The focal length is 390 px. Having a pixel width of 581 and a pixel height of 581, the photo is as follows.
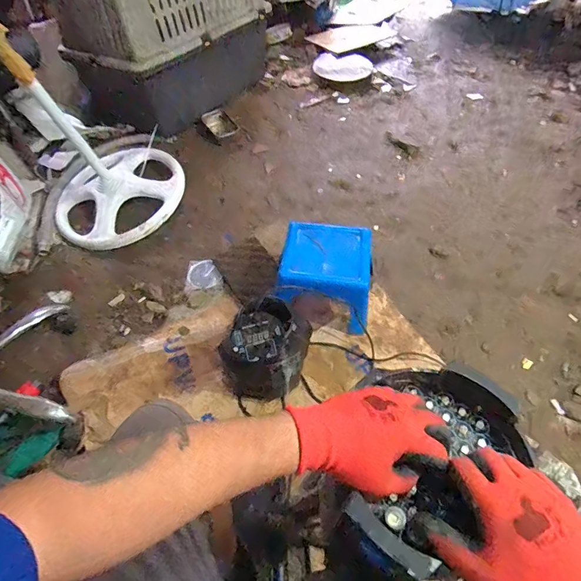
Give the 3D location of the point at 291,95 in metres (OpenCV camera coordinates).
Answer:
(0.004, -0.969, 1.921)

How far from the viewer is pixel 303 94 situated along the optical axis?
6.320 feet

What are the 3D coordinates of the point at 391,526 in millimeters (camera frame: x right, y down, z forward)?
(100, 233, 382)

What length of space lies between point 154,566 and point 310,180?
1345 mm

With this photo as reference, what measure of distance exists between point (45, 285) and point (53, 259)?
0.378 feet

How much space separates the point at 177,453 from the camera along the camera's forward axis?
0.314 m

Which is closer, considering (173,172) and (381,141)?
(173,172)

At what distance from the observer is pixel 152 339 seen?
1.098 m

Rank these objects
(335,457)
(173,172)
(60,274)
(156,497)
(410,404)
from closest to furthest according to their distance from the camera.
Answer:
(156,497) < (335,457) < (410,404) < (60,274) < (173,172)

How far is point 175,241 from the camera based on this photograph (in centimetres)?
136.5

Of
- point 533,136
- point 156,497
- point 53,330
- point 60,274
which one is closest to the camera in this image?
point 156,497

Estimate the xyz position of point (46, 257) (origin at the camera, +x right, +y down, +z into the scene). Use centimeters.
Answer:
(-81.3, -10.9, 128.5)

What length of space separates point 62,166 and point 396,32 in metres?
1.982

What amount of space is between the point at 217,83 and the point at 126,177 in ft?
2.175

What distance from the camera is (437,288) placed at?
1243 millimetres

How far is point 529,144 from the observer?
160.4cm

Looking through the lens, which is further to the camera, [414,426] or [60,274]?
[60,274]

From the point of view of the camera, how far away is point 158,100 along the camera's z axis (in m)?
1.568

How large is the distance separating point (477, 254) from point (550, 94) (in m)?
1.074

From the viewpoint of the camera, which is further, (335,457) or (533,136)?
(533,136)

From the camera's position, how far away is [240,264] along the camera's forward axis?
1.238 m

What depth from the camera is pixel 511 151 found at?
1583 mm

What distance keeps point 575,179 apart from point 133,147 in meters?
1.723
